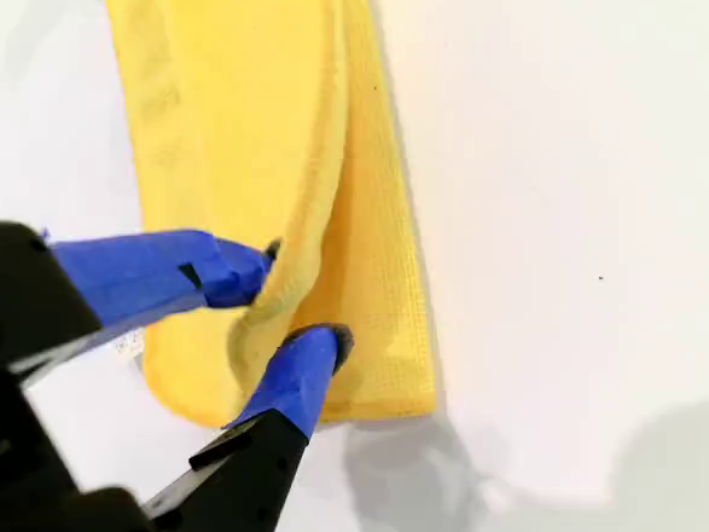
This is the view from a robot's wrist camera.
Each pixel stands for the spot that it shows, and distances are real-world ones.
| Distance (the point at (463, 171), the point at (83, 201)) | 232mm |
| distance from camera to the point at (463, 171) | 182mm |
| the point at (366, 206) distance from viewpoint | 181mm |
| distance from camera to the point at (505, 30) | 174mm |
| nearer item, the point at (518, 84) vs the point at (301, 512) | the point at (518, 84) |
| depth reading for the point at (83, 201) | 316mm |
